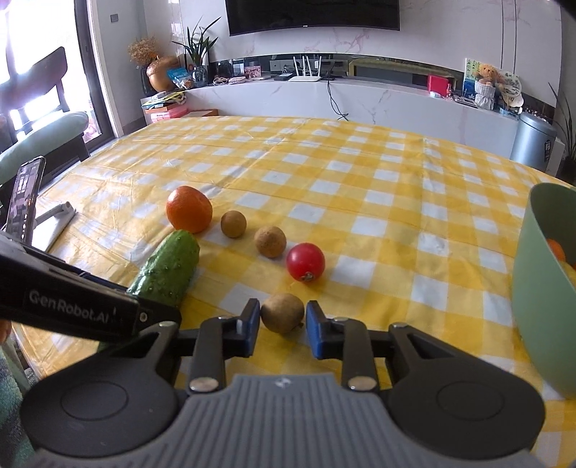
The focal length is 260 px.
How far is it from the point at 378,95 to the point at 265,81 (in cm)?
76.1

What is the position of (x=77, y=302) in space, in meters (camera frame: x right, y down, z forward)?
(-0.072, 0.021, 0.072)

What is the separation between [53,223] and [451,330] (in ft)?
1.620

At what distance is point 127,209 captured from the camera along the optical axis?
0.307 meters

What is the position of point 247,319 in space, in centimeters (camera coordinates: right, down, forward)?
(-1.5, 3.2, 10.9)

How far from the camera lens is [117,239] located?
26.0cm

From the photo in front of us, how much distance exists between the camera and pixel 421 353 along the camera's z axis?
7.3 cm

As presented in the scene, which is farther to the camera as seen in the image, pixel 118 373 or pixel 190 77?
pixel 190 77

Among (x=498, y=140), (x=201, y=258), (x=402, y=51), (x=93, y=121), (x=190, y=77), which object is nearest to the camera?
(x=201, y=258)

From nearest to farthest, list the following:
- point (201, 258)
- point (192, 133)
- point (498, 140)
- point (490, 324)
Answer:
point (490, 324) < point (201, 258) < point (192, 133) < point (498, 140)

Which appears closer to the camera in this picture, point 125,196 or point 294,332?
point 294,332

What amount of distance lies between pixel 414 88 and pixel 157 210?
175.4 cm

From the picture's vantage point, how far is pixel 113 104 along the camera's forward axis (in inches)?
80.64

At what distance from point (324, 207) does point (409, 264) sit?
105 mm

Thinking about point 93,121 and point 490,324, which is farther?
point 93,121

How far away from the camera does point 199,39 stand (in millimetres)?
1685

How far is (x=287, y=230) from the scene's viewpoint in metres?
0.248

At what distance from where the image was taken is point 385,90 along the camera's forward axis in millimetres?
1330

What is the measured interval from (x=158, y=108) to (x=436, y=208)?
2284 mm

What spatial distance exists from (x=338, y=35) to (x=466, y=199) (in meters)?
1.745

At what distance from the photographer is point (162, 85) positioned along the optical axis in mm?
1916

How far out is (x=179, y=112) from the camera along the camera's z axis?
1918 mm

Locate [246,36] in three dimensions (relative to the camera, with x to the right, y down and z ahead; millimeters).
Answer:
(-286, -1586, 1622)
